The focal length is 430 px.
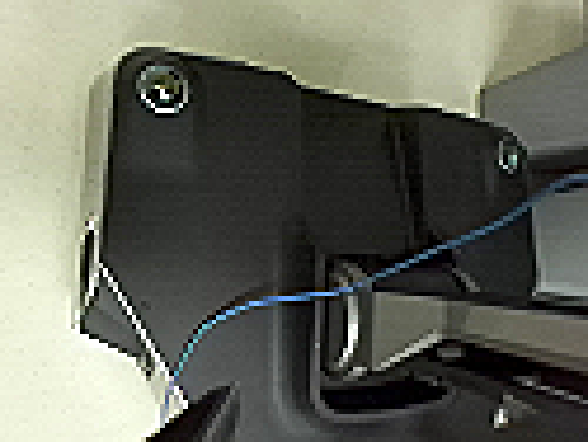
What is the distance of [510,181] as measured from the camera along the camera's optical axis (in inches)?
27.23

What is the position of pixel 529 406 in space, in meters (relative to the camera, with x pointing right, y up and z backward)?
(0.143, -0.113, -0.258)

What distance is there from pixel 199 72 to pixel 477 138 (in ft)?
1.439

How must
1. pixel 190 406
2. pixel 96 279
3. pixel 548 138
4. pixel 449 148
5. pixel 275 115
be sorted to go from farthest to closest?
pixel 548 138
pixel 449 148
pixel 275 115
pixel 96 279
pixel 190 406

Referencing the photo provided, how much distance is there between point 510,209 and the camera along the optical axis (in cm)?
68.3

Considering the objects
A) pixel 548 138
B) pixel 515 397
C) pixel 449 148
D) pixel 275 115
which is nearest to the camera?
pixel 515 397

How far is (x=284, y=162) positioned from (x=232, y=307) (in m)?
0.183

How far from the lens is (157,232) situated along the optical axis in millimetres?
451

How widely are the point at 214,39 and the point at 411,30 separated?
488 mm

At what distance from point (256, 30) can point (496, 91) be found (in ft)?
1.972

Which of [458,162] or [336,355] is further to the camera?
[458,162]

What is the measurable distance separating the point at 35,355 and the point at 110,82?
0.449 meters

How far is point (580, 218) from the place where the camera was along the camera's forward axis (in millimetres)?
833

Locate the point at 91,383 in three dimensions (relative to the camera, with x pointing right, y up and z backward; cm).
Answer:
(-32.0, -25.7, -67.7)

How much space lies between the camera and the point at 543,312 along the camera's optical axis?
0.995 ft

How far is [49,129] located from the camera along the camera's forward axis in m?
0.680

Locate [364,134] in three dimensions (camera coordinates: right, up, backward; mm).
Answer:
(105, 130, -634)

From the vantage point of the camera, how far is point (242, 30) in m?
0.826

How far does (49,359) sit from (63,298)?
3.71 inches

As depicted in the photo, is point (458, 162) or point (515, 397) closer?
point (515, 397)

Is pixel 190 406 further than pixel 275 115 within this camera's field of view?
No

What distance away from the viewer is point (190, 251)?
1.500 ft

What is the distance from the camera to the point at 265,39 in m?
0.848
